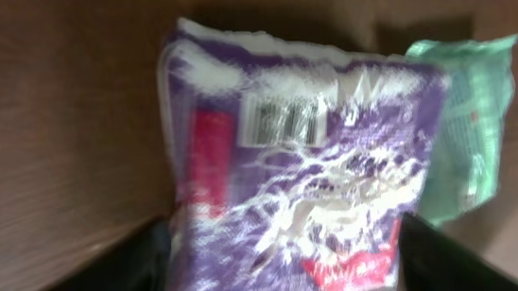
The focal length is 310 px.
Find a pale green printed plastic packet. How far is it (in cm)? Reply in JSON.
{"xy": [460, 187], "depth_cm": 18.8}
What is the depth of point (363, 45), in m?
0.190
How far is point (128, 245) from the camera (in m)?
0.075
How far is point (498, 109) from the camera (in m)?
0.187
